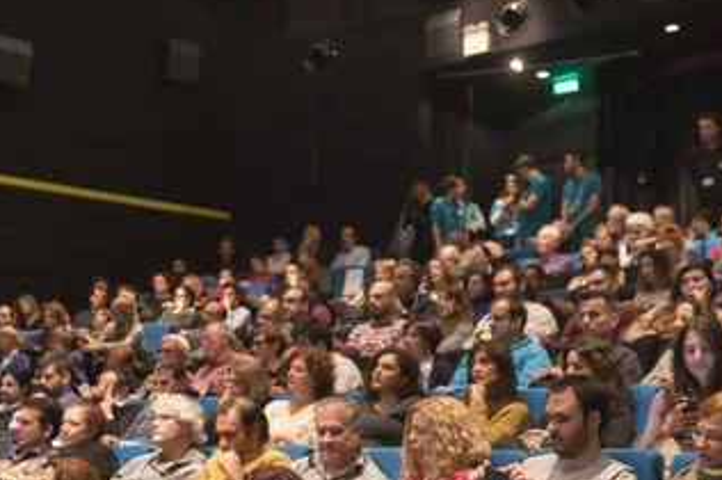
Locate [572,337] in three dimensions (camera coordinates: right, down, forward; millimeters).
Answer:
(790, 364, 5352)

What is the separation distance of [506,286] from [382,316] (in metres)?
0.80

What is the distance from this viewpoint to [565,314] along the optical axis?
5.70m

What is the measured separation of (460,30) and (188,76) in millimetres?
2044

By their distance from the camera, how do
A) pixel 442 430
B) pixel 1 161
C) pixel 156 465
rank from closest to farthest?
pixel 442 430 → pixel 156 465 → pixel 1 161

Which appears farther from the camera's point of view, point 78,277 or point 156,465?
point 78,277

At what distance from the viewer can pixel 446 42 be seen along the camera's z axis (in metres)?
9.96

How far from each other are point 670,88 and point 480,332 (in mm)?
5208

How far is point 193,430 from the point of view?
4.16 metres

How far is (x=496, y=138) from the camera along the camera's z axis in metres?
10.6

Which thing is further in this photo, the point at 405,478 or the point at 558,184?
the point at 558,184

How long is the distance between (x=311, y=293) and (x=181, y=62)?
3635 mm

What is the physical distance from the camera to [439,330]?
5.49 metres

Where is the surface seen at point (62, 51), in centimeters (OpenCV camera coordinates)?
(-202, -127, 969)

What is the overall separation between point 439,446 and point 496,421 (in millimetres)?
732

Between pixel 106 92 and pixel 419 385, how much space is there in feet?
19.6

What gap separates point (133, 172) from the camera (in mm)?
10194

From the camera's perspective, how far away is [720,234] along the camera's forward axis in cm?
758

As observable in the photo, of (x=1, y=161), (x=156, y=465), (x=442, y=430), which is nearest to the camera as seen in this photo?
(x=442, y=430)

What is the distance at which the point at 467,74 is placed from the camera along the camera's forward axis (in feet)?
33.5

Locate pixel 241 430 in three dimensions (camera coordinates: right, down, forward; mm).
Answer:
(-319, 507, 3779)

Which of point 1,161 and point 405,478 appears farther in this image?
point 1,161

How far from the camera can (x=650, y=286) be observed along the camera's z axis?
5753mm
